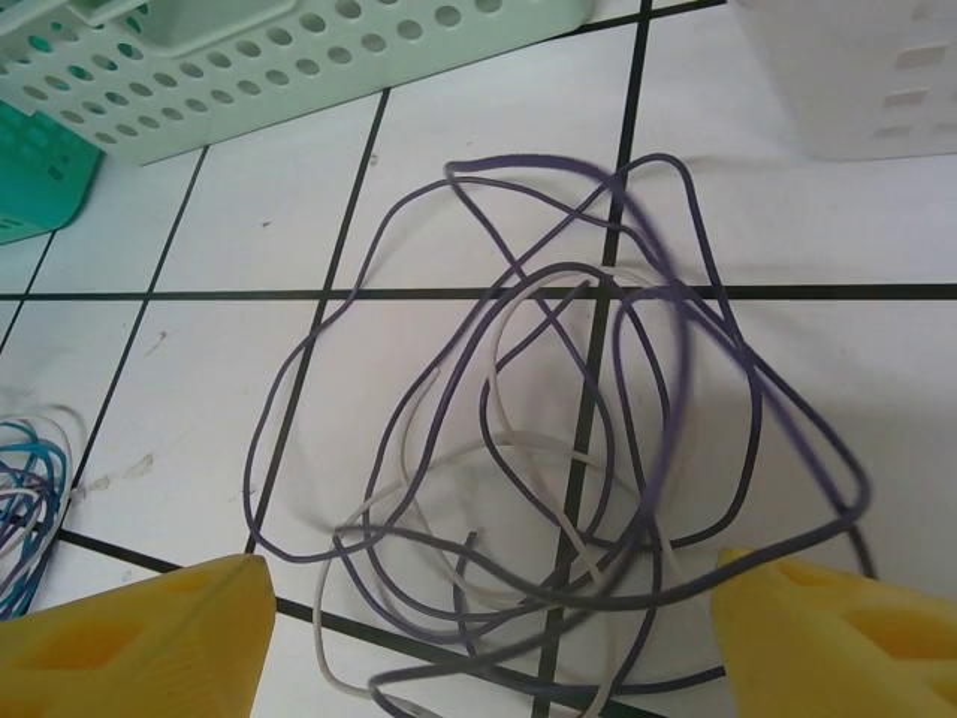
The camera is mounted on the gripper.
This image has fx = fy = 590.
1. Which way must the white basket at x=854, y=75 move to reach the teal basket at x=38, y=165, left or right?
left
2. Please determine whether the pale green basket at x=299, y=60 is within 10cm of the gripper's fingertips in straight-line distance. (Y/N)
N
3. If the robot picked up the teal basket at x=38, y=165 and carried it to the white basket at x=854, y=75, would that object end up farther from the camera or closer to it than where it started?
closer
